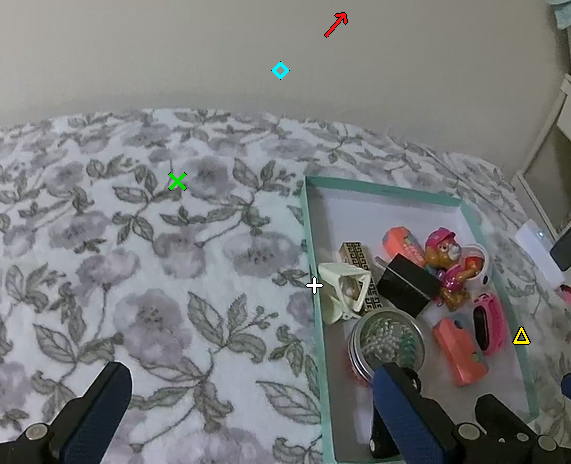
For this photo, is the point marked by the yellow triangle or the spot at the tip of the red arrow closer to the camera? The point marked by the yellow triangle
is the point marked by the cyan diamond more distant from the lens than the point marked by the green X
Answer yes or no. Yes
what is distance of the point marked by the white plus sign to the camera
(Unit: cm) Approximately 26 cm
